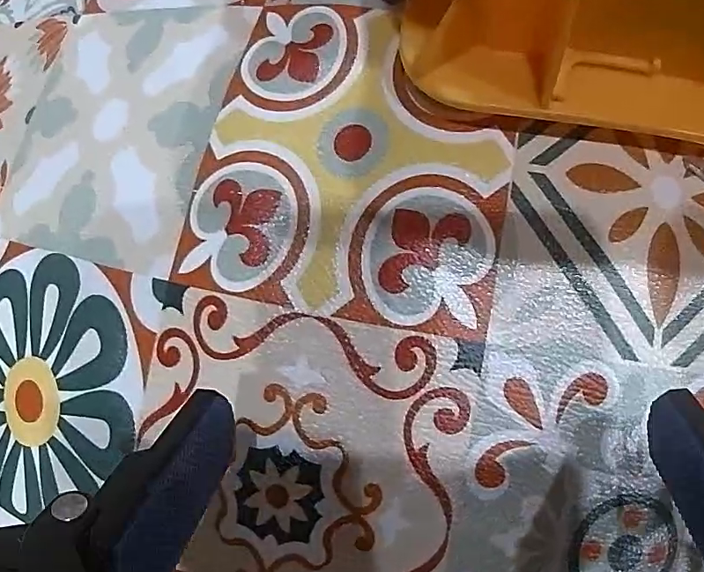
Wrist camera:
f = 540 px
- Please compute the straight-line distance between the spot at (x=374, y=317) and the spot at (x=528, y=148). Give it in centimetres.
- 6 cm
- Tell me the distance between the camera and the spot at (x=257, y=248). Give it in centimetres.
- 15 cm
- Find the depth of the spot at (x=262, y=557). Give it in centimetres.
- 13 cm
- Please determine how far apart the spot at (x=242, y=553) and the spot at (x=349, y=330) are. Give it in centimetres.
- 7 cm
